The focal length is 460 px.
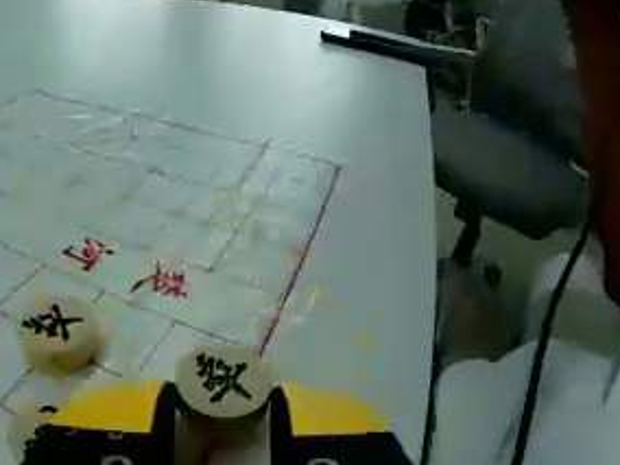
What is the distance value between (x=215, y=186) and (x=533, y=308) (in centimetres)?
31.8

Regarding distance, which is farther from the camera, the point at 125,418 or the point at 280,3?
the point at 280,3

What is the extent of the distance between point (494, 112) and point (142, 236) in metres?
1.21

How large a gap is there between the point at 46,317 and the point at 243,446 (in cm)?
7.4

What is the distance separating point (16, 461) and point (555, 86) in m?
1.27

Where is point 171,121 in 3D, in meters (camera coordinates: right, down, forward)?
(-0.094, -0.076, 0.299)

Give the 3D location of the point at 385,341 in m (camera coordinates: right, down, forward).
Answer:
(0.030, 0.042, 0.173)

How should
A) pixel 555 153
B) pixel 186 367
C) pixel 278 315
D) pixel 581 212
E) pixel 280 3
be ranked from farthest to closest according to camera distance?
pixel 280 3 > pixel 555 153 > pixel 581 212 > pixel 278 315 > pixel 186 367

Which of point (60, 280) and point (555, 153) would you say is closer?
point (60, 280)

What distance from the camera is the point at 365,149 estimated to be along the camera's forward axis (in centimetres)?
31.6

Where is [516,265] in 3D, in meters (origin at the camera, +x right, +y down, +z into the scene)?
(0.706, 0.125, 1.464)

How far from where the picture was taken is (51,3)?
65.2 cm

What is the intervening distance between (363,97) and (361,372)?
31.1 cm

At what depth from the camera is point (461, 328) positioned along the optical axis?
3.899ft

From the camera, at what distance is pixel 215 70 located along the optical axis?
41.0cm

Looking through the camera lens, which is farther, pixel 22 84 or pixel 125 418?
pixel 22 84

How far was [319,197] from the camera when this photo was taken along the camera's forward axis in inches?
9.91

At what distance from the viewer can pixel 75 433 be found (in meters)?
0.08

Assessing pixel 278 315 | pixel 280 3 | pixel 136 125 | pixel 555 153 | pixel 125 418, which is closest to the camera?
pixel 125 418

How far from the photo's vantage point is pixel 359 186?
270 millimetres

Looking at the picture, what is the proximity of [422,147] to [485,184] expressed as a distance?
0.59 metres

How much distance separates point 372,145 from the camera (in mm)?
324

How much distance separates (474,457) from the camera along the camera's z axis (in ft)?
0.63
